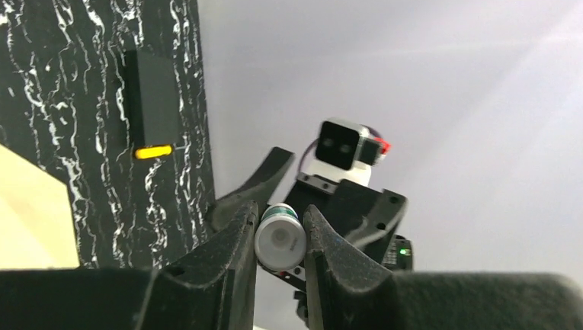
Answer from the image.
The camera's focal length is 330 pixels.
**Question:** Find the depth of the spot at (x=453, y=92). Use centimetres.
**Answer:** Roughly 68.8 cm

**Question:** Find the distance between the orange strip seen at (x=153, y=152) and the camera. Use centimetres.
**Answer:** Roughly 58.7 cm

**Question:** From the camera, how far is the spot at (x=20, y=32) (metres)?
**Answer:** Roughly 0.381 m

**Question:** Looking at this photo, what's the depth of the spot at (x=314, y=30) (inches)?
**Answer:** Roughly 30.3 in

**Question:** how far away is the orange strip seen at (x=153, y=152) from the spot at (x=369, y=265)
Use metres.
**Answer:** Roughly 0.575 m

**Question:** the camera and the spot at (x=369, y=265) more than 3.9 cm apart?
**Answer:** Yes

